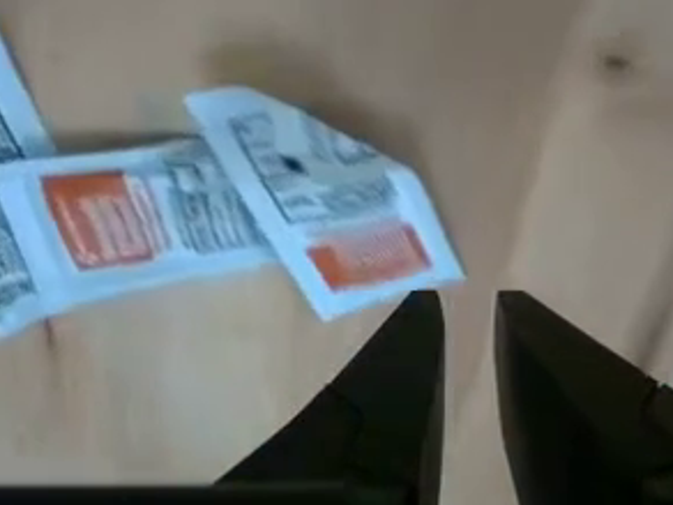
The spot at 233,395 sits 183 millimetres from the camera.
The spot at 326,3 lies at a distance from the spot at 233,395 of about 100 millimetres.
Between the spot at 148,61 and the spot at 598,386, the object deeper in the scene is the spot at 148,61.
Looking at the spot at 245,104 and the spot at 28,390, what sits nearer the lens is the spot at 245,104.
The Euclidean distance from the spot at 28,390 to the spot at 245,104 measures 94 millimetres.
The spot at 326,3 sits 121 millimetres from the camera.
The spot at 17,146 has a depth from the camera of 137 millimetres.
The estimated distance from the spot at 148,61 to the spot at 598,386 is 92 millimetres.
